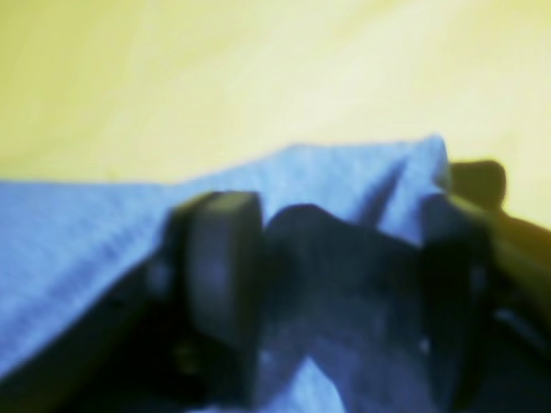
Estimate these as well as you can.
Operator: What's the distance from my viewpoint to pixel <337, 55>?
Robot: 164 mm
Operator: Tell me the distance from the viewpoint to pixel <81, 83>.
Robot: 239 mm
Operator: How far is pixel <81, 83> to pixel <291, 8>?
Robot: 107 mm
